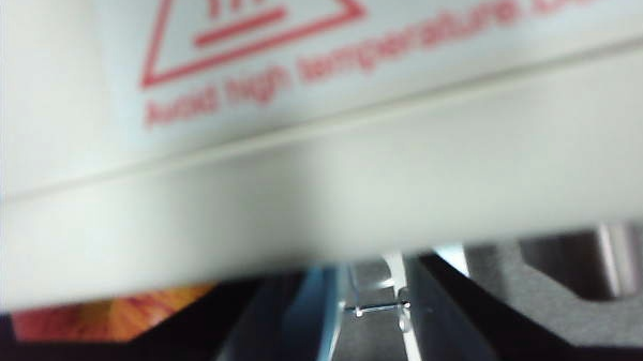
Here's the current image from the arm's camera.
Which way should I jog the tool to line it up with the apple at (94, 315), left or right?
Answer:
Left.
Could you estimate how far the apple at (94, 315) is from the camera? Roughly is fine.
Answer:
~5 in.
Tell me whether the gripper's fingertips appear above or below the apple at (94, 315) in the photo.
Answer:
Above.
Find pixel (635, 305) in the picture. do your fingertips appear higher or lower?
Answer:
Higher.
